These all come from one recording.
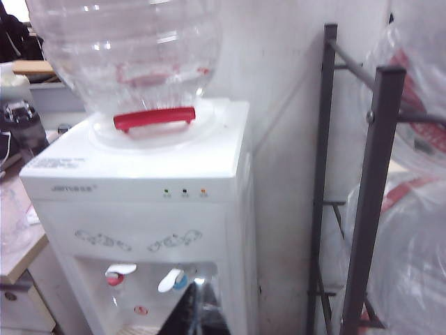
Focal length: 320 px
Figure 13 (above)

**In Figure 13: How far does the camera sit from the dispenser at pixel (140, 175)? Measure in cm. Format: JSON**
{"result_cm": 40.5}

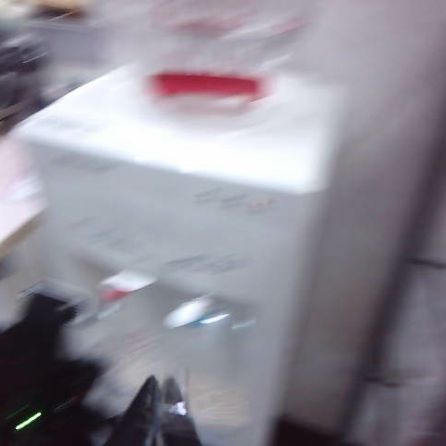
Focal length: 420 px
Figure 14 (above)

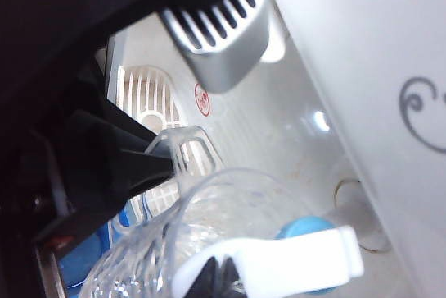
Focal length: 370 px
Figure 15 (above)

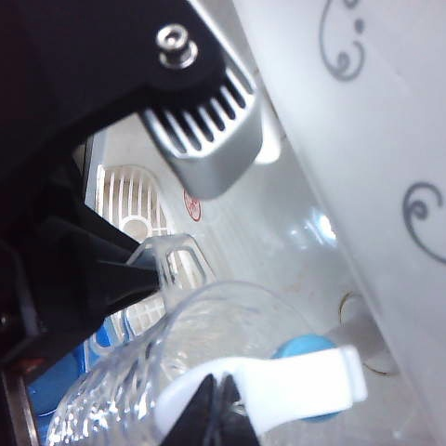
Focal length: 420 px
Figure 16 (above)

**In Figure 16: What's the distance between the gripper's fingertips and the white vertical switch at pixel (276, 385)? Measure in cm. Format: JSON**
{"result_cm": 1.4}

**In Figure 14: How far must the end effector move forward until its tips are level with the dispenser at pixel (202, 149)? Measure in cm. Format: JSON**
{"result_cm": 30.9}

